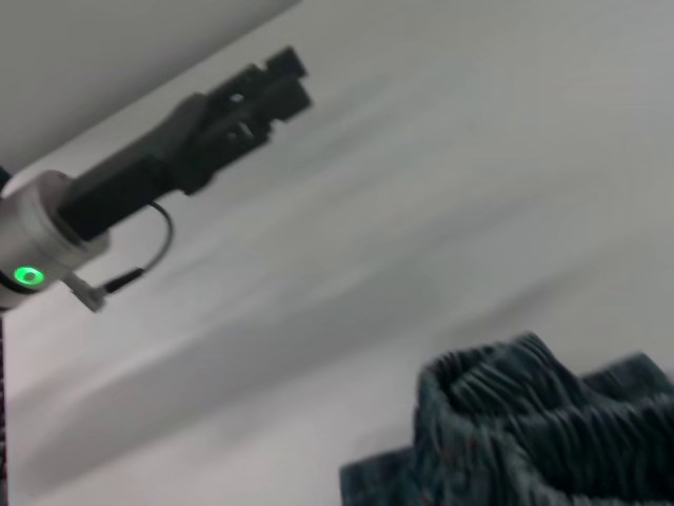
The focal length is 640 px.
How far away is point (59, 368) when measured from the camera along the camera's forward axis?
481 millimetres

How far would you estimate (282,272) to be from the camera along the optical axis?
17.89 inches

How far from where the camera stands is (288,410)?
384 millimetres

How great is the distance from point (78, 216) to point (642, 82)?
36.6 centimetres

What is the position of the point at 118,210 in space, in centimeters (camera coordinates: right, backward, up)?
(-12.0, -34.1, 2.3)

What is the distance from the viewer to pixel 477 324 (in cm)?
37.0

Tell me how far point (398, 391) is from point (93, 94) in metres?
0.503

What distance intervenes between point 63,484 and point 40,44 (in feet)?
1.414

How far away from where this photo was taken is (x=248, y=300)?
17.74 inches

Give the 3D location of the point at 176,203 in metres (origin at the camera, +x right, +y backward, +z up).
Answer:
(-0.144, -0.549, 0.043)

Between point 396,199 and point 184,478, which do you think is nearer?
point 184,478

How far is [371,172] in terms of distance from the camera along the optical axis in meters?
0.482

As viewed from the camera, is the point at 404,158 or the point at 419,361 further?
the point at 404,158

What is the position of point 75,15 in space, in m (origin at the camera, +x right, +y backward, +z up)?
(-0.261, -0.625, 0.232)

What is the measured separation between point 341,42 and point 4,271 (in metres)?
0.383

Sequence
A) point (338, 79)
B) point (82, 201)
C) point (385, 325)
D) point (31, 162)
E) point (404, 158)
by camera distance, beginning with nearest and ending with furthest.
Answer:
point (82, 201) → point (385, 325) → point (404, 158) → point (338, 79) → point (31, 162)

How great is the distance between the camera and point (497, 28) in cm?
52.8

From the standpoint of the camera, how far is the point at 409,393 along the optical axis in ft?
1.186

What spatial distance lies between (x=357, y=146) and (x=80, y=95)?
348 mm

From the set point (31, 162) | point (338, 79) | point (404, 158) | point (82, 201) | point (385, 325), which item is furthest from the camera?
point (31, 162)

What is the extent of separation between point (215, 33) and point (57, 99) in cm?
17.9

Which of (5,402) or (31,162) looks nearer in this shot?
(5,402)

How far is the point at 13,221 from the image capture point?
332 millimetres
